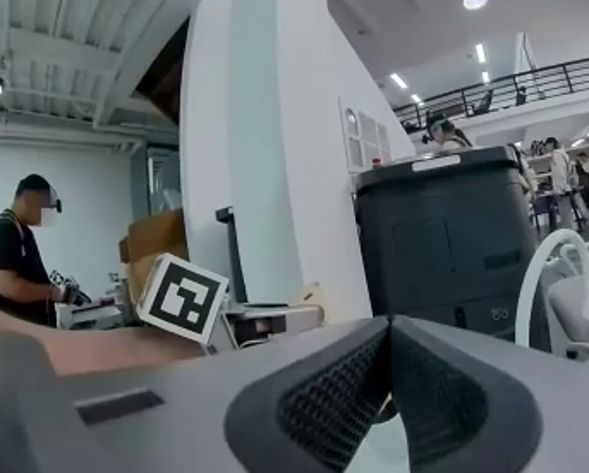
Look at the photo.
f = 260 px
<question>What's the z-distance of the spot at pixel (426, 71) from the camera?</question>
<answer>475.0 centimetres</answer>
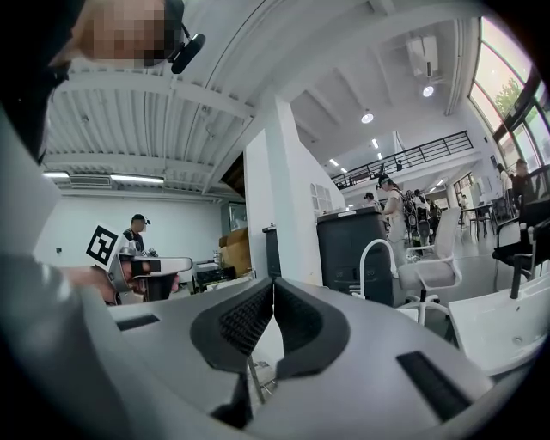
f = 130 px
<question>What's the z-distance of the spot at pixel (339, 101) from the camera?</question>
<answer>373.3 centimetres</answer>
